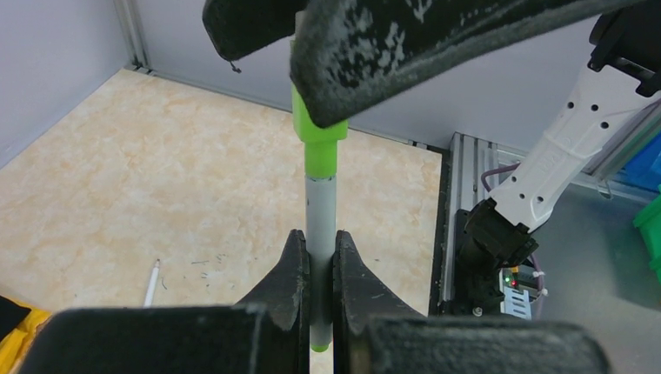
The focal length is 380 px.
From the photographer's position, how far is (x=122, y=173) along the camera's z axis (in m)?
0.618

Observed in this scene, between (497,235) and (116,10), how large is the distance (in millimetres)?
833

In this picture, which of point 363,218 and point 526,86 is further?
point 526,86

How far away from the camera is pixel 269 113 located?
0.771 meters

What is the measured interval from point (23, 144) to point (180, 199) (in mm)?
299

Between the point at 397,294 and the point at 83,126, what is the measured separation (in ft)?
2.048

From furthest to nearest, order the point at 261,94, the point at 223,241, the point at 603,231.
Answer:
the point at 261,94 → the point at 603,231 → the point at 223,241

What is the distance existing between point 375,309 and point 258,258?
490mm

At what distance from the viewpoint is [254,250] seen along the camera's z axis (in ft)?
1.833

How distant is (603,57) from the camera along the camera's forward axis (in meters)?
0.346

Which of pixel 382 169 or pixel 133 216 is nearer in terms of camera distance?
pixel 133 216

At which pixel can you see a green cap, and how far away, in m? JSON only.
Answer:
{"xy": [321, 154], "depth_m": 0.100}

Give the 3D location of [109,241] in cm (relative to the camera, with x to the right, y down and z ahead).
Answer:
(-32.1, 7.9, 53.5)

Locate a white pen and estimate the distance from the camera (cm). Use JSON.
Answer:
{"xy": [321, 210], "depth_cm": 10.9}

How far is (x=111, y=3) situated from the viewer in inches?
29.61

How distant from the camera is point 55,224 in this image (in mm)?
540

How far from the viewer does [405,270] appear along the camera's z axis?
1.875 ft

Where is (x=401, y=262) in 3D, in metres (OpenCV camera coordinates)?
(0.109, 0.116, 0.580)

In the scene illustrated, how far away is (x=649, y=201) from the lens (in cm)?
73.0
